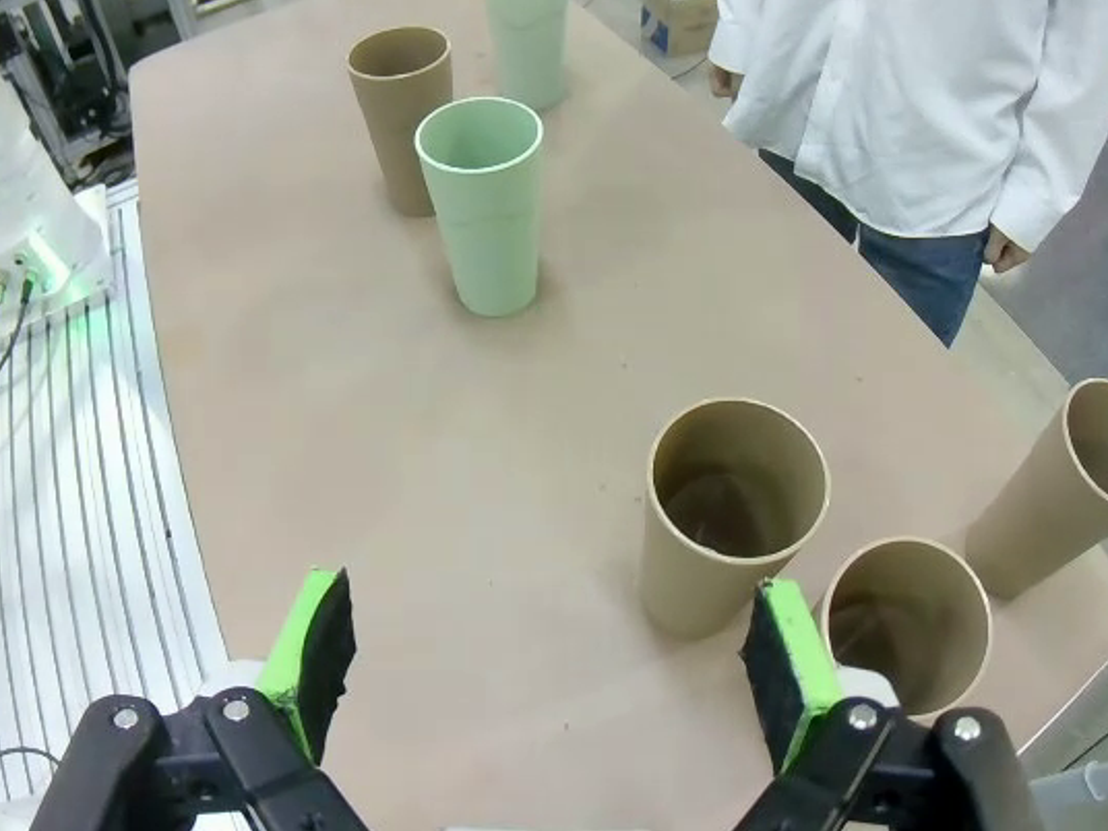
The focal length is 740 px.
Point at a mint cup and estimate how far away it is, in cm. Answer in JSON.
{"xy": [476, 143], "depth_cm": 54.5}
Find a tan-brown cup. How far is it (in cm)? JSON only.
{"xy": [1073, 474], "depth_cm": 31.3}
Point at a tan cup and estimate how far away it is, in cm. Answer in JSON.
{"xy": [904, 608], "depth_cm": 33.5}
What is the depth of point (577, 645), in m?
0.443
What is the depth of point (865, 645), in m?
0.368
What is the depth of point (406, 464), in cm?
53.0
